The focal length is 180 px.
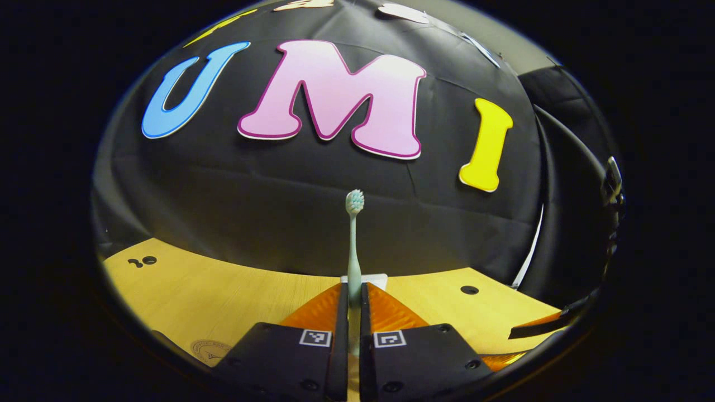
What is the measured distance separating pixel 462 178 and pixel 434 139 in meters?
0.136

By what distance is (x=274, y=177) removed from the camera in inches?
12.04

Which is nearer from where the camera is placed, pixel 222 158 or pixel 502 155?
pixel 222 158

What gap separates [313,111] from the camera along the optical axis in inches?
11.14

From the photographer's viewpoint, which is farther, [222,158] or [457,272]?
[457,272]

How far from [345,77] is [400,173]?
0.260 meters

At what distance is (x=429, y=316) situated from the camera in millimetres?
278

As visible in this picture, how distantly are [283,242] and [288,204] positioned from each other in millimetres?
99

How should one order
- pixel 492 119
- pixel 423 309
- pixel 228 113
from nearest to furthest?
1. pixel 228 113
2. pixel 423 309
3. pixel 492 119

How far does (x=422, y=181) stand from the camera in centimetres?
36.6

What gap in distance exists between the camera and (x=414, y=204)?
0.376m

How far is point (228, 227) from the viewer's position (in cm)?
31.6

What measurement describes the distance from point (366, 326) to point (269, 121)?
0.357m

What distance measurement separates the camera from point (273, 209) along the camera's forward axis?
0.325 meters

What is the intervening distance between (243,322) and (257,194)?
27.3 centimetres

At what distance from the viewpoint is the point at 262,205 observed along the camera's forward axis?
1.041ft

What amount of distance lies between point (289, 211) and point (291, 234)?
58 millimetres

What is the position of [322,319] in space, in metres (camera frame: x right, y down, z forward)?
(-0.019, 0.072, 0.079)

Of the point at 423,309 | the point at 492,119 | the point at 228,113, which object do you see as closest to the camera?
the point at 228,113

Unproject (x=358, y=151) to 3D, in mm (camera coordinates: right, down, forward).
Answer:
(4, -116, 324)

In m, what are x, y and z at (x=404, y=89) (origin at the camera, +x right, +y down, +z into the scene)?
(0.105, -0.291, 0.306)

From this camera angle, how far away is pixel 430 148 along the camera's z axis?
0.351 meters

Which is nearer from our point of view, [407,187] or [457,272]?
[407,187]
